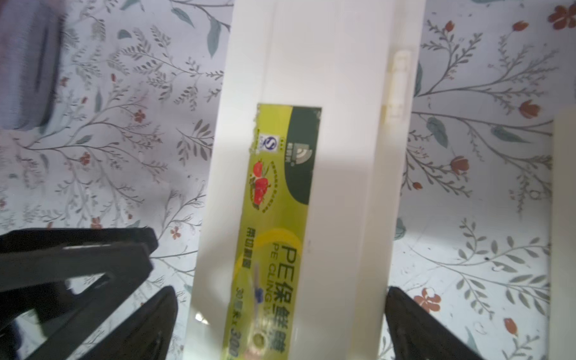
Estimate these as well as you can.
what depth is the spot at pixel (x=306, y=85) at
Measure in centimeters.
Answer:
10.3 cm
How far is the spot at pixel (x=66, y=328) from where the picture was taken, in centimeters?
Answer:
7.9 cm
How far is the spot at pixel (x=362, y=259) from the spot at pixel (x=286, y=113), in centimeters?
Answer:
7.2 cm
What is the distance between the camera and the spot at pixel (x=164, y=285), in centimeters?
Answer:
21.2 cm
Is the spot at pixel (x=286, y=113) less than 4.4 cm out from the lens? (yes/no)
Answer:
no
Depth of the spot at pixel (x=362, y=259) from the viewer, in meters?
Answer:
0.097 m
